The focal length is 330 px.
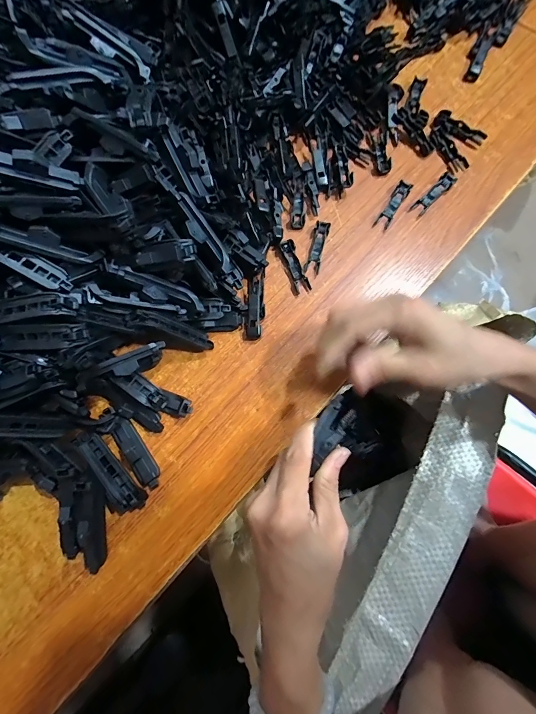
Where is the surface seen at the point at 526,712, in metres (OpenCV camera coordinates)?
(0.148, 0.203, 0.191)

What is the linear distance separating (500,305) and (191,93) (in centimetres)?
76.0

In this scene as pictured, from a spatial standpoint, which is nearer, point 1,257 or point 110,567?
point 1,257

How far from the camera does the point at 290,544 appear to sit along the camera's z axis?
0.190m

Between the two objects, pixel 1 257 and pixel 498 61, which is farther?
pixel 498 61

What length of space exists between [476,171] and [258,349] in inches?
11.43

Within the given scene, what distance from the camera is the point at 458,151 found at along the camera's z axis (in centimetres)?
34.1

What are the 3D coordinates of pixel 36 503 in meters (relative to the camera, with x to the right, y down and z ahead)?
(-0.195, 0.123, 0.281)

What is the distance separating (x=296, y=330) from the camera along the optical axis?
0.308 meters

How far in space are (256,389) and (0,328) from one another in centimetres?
19.9

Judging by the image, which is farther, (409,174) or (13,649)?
(409,174)

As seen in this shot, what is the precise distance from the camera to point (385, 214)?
1.079ft

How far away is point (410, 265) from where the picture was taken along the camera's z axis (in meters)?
0.319

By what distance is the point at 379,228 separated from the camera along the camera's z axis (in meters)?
0.328

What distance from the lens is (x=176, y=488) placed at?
0.279 m

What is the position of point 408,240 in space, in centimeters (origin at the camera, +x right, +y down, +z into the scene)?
(13.6, -11.3, 32.4)

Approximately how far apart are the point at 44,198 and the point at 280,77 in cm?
26.5

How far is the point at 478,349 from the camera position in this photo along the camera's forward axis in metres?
0.218

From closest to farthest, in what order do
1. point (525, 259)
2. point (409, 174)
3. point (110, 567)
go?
point (110, 567), point (409, 174), point (525, 259)

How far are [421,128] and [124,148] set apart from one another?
290 millimetres

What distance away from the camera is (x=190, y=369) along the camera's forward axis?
30.3 cm

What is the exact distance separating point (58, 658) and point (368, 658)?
24.8 centimetres

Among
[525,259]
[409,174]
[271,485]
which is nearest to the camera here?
[271,485]
